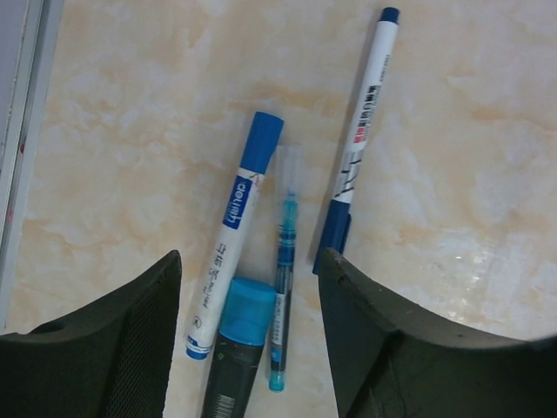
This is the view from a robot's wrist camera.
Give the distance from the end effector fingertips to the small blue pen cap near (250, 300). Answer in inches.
2.6 in
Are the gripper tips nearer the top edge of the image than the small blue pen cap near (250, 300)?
yes
